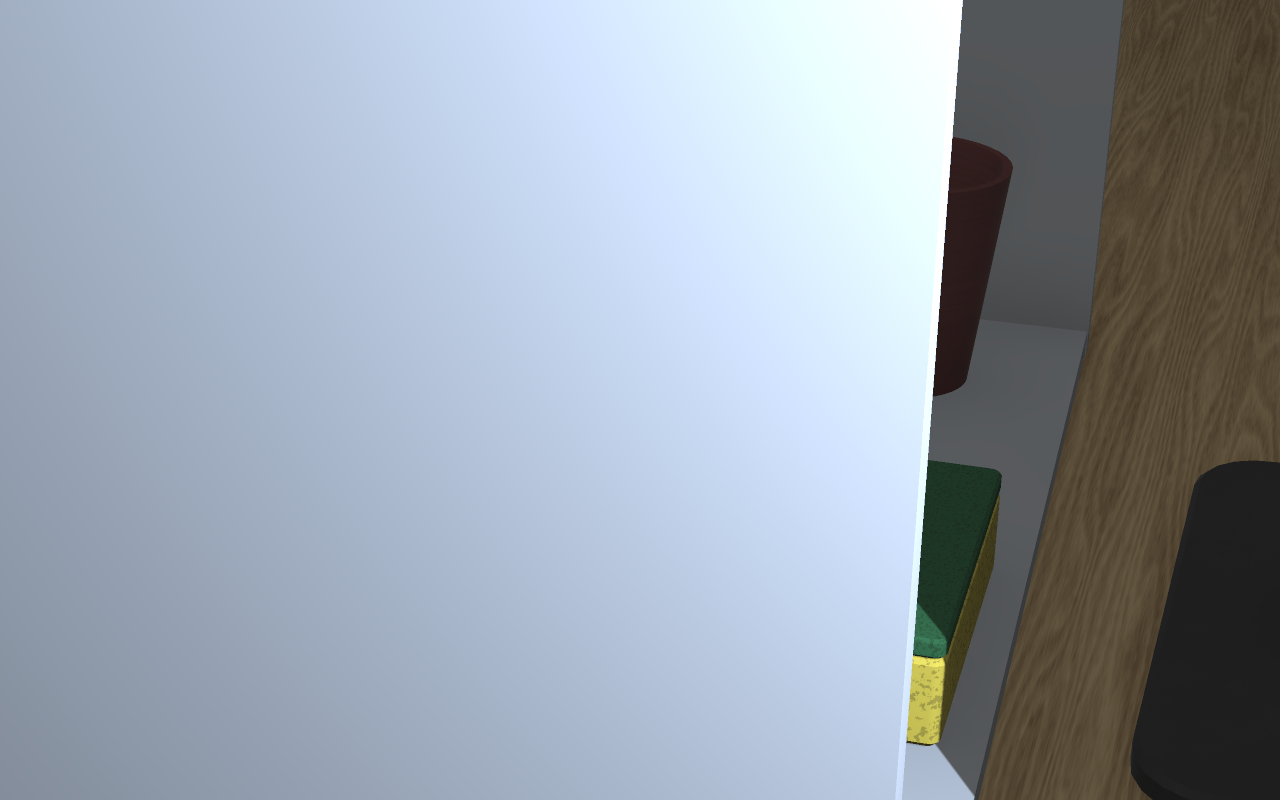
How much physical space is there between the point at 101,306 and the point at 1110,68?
53.8cm

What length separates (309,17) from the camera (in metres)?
0.391

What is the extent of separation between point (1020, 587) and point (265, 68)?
1.306ft

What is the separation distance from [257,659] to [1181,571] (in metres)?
0.384

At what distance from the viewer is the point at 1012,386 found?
0.871m

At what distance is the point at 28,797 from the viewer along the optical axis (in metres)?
0.476

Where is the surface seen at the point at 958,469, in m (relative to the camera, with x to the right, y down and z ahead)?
(0.099, 0.022, 0.728)

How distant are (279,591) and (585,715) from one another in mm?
62

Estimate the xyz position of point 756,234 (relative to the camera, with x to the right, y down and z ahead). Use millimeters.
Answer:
(19, -27, 385)

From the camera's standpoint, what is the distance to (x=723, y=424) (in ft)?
1.315

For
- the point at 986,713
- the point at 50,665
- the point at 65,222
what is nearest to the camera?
the point at 65,222

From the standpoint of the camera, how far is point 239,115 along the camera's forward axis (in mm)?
401

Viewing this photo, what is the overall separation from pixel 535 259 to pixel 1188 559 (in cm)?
40.9

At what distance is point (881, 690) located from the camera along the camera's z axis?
1.358 feet

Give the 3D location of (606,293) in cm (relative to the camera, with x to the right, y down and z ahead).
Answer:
(-0.6, -1.8, 39.7)

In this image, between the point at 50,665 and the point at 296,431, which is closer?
the point at 296,431

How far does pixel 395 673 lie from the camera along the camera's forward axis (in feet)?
1.443

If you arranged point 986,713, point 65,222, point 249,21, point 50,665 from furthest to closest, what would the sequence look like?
point 986,713 → point 50,665 → point 65,222 → point 249,21

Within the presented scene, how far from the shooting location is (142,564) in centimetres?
44.5

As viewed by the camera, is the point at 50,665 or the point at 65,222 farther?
the point at 50,665

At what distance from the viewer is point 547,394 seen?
0.407 meters

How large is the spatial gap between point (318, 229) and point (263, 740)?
0.108 meters

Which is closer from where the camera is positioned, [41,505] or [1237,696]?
[41,505]
